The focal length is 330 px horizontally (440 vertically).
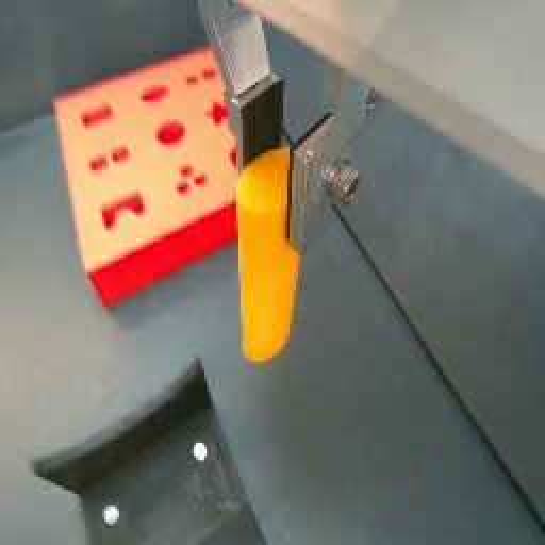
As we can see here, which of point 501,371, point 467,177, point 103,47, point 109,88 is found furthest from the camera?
point 103,47

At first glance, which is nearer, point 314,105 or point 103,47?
point 314,105

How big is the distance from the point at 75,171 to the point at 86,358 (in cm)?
16.0

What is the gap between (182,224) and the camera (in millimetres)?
339

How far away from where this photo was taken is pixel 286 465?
0.288 metres

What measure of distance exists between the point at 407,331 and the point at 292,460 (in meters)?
0.158

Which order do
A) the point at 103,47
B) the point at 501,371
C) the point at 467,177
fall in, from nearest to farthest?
the point at 501,371 < the point at 467,177 < the point at 103,47

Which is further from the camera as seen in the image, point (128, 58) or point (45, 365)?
point (128, 58)

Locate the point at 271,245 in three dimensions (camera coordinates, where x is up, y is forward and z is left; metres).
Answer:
(0.009, 0.150, -0.002)

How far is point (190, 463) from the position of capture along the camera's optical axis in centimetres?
28.1

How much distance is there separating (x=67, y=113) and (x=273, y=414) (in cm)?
37.5

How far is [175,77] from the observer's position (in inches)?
17.81

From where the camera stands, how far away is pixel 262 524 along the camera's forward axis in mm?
269

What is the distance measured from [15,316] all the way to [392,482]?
1.283 ft

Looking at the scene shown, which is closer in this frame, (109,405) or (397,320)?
(109,405)

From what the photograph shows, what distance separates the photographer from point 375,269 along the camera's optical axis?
375 mm

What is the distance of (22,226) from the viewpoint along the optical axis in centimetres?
39.9

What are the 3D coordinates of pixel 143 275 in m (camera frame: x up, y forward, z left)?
(-0.003, 0.354, 0.131)

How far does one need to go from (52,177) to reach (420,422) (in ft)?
1.602

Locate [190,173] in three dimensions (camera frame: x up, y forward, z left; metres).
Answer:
(0.085, 0.378, 0.086)

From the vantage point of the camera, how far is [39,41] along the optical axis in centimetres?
44.5

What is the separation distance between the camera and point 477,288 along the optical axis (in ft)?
0.997

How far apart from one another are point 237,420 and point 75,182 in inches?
10.32
